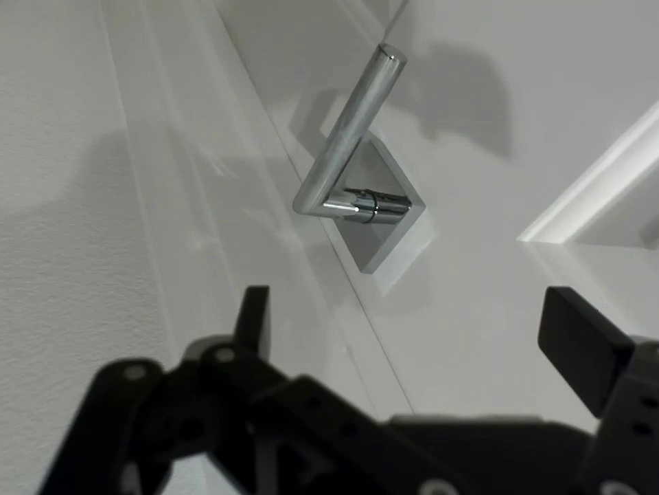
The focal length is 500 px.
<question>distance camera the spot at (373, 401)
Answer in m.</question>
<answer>about 0.319 m</answer>
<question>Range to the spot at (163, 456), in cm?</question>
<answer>about 10.8 cm</answer>
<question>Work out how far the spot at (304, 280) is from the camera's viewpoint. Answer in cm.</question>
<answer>about 36.5 cm</answer>
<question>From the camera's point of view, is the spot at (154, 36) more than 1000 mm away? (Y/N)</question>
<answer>N</answer>
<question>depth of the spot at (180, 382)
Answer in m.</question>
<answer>about 0.111 m</answer>
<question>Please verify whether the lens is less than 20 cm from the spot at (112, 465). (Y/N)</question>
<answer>Y</answer>
